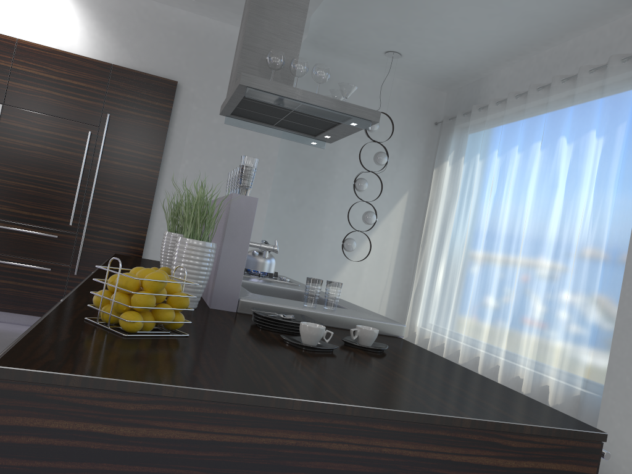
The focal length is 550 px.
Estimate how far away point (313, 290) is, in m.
2.26
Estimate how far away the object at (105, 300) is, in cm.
141.1
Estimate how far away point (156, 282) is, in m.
1.35
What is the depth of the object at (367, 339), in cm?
184.7
